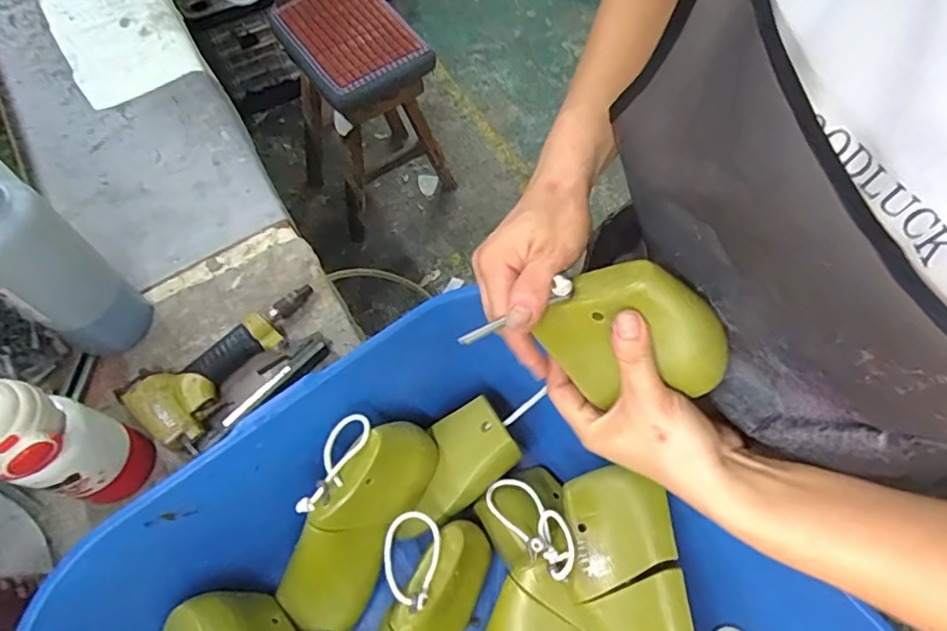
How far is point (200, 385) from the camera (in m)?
0.641
